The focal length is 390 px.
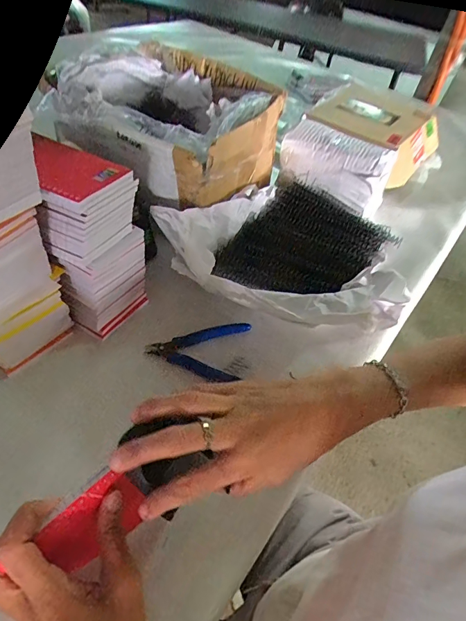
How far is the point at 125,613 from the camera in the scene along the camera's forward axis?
0.244m

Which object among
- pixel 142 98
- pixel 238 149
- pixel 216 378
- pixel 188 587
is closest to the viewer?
pixel 188 587

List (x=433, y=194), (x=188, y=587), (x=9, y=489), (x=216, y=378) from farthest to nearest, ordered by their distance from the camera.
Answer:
(x=433, y=194) → (x=216, y=378) → (x=9, y=489) → (x=188, y=587)

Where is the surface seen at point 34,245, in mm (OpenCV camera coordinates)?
(-187, -61, 365)

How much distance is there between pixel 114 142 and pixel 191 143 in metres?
0.103

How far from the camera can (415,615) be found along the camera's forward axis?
8.11 inches

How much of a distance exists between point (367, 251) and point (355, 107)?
0.513 metres

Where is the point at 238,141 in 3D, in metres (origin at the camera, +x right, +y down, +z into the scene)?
(0.007, -0.228, 0.523)

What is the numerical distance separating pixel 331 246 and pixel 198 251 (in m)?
0.193

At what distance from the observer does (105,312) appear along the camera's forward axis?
43.7 cm

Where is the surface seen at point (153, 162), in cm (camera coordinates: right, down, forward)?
(-10.0, -18.6, 48.8)

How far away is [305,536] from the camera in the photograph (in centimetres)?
48.0

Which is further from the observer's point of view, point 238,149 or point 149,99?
point 149,99

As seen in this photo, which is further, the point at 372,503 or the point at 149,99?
the point at 372,503

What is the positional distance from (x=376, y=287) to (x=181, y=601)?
407 mm

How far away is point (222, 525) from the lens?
329 mm

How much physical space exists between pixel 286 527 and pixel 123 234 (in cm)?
41.0

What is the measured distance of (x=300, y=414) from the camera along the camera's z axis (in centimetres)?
28.3

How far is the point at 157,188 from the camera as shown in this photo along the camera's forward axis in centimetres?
51.9

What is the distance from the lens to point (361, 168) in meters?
0.614

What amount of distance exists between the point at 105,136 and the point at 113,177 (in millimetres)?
147

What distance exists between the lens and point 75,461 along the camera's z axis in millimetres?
356

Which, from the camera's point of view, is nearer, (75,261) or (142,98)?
(75,261)
